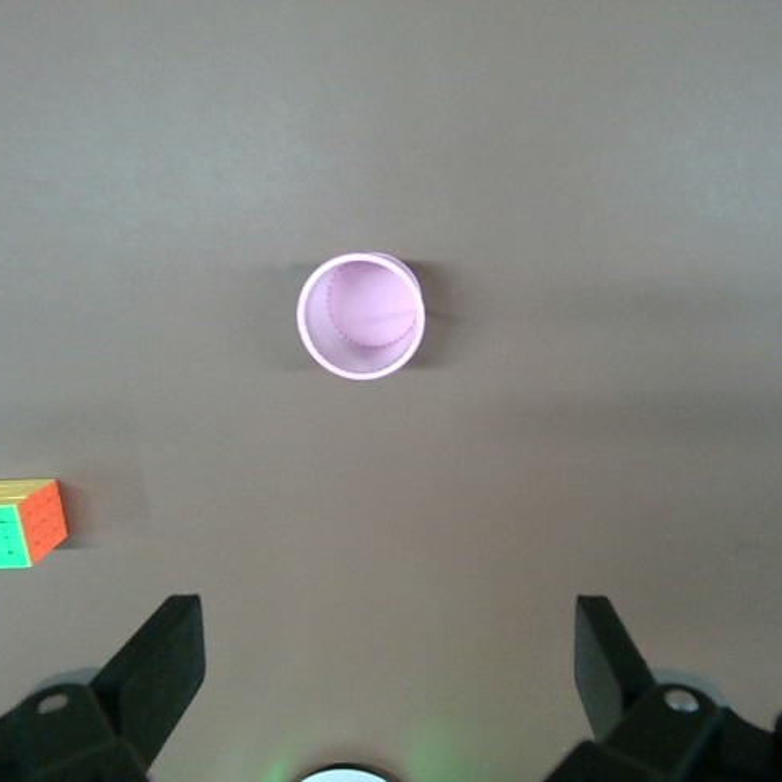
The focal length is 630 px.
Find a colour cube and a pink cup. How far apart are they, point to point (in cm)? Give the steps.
Colour cube: pixel (7, 525), depth ≈ 53.2 cm
Pink cup: pixel (362, 308), depth ≈ 53.8 cm
Offset in the image plane ≈ 35.3 cm
Depth offset = 53.8 - 53.2 = 0.6 cm
Distance = sqrt(offset in the image plane^2 + depth offset^2) = sqrt(35.3^2 + 0.6^2) = 35.3 cm
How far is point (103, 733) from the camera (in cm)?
9.3
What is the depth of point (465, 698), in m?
0.641
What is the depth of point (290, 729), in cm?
65.4
